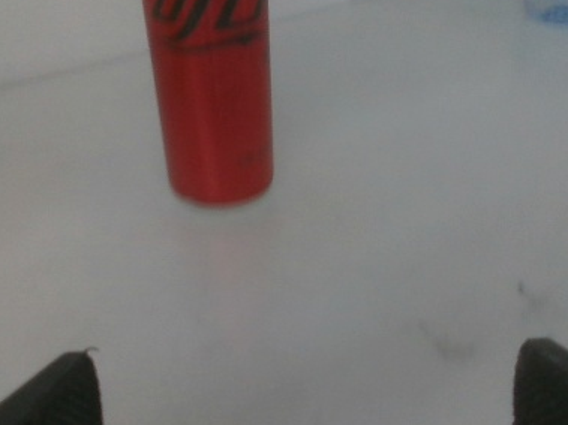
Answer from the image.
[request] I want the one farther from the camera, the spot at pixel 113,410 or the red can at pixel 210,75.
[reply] the red can at pixel 210,75
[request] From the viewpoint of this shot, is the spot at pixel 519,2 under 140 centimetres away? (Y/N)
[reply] Y
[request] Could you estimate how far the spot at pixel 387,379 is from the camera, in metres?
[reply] ~0.252 metres
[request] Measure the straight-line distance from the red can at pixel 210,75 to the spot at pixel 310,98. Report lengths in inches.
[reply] ~6.7 inches
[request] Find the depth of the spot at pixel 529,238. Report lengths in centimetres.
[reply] ~32.1 centimetres
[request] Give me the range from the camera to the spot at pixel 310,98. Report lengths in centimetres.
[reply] ~46.1 centimetres
